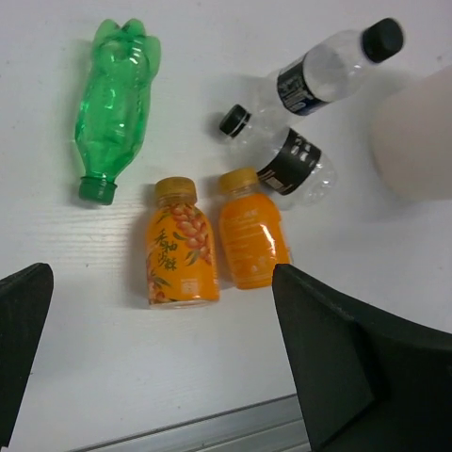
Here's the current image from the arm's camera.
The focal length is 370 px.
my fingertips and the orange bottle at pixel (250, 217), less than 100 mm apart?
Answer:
No
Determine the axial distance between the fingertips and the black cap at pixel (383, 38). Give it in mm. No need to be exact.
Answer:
~218 mm
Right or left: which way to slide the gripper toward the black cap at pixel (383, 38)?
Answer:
Right
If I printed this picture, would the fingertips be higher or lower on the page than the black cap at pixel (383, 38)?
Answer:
Lower
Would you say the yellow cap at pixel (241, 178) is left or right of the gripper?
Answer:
Right
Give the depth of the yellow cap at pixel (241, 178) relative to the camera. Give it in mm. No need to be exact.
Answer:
~362 mm
